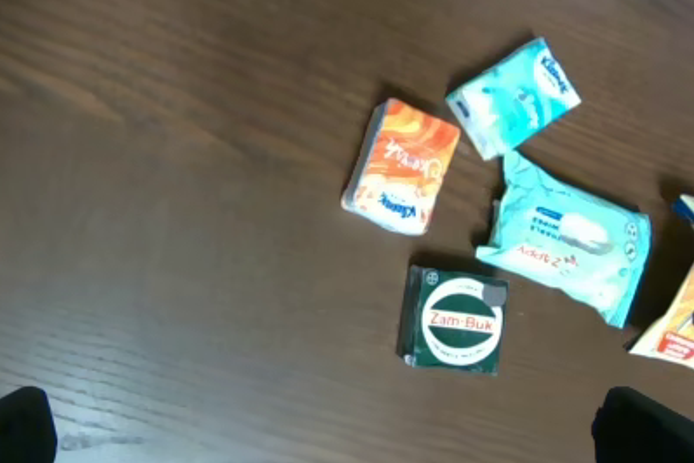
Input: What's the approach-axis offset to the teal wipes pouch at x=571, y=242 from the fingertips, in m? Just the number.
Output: 0.256
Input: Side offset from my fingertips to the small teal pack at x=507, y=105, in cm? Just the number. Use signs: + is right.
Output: 12.2
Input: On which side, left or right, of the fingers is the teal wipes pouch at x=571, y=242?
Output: right
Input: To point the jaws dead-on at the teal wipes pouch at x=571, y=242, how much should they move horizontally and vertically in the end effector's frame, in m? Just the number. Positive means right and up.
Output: (0.166, -0.104)
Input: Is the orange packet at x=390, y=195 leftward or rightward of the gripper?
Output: right
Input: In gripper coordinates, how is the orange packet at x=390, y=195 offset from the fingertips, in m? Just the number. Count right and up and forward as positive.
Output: (0.044, -0.068, 0.250)
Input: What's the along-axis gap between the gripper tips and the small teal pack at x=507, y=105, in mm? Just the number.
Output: 293
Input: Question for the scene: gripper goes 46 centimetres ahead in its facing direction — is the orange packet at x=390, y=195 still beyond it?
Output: No.
